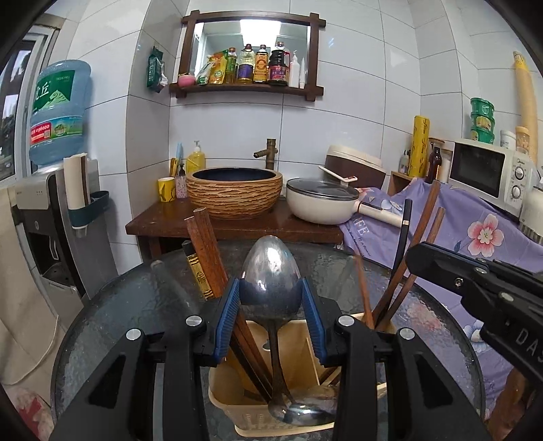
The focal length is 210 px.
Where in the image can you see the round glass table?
(135, 305)

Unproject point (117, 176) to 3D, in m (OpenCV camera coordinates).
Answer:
(-0.580, -0.195, 0.615)

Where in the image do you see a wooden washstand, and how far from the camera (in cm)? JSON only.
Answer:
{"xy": [163, 221], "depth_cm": 68.5}

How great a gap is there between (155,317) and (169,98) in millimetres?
1030

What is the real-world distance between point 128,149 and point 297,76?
0.798 m

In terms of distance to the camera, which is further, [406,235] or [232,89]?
[232,89]

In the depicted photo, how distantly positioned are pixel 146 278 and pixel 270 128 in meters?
0.880

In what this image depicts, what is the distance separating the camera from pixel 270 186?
711mm

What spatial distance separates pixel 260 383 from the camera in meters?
0.129

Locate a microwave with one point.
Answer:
(488, 172)

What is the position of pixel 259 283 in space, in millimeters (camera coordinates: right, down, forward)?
(-6, 31, 114)

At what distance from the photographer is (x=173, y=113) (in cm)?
88.2

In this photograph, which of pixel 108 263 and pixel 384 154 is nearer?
pixel 108 263

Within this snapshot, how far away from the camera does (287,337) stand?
6.02 inches

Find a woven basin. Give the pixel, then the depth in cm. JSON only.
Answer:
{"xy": [234, 191], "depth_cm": 64.6}

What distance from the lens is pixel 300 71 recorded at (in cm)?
80.7

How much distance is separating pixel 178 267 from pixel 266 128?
0.806 m

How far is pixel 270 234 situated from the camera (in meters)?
0.674

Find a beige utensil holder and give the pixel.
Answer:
(231, 399)

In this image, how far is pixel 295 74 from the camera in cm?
78.1

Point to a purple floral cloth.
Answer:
(474, 231)

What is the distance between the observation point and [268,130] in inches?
38.01

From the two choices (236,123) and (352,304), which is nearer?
(352,304)
